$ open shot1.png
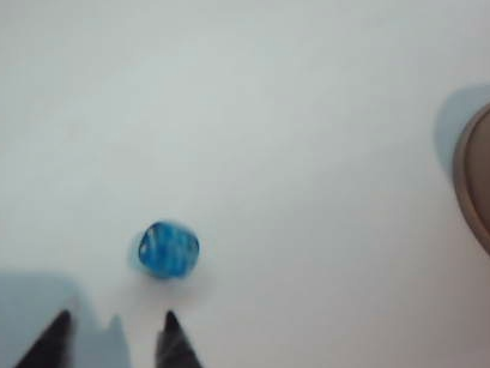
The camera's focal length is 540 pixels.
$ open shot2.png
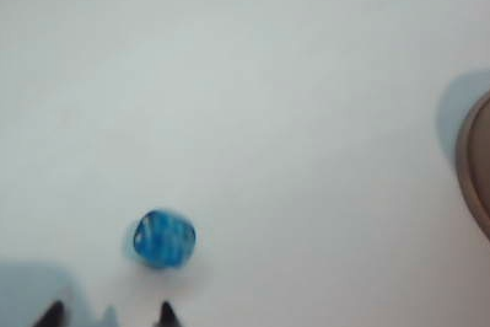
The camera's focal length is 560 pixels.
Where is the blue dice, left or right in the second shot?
left
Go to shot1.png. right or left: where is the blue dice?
left
